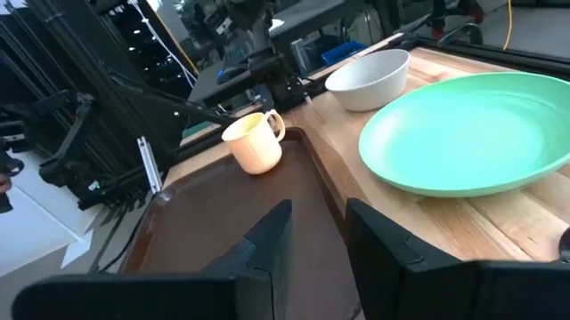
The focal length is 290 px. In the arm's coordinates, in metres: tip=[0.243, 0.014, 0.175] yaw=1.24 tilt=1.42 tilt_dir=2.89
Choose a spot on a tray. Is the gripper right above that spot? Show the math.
Tray: pixel (223, 223)
Going straight down, the gripper lands: below the picture
Gap right in the picture ≈ -0.217 m
Gap up in the picture ≈ 0.267 m
Picture right, in the arm's axes = (cos(yaw), sin(yaw)) = (cos(1.24), sin(1.24)) = (0.325, 0.946)
Picture up, in the arm's axes = (-sin(yaw), cos(yaw)) = (-0.946, 0.325)
Move = gap right × picture right + gap up × picture up = -0.217 × (0.325, 0.946) + 0.267 × (-0.946, 0.325) = (-0.323, -0.119) m
Goal = tip + move = (0.243, 0.014) + (-0.323, -0.119) = (-0.080, -0.105) m
Distance to move = √((-0.323)² + (-0.119)²) = 0.344 m
Lined up (within 0.02 m)? 0.344 ≥ 0.02, so no
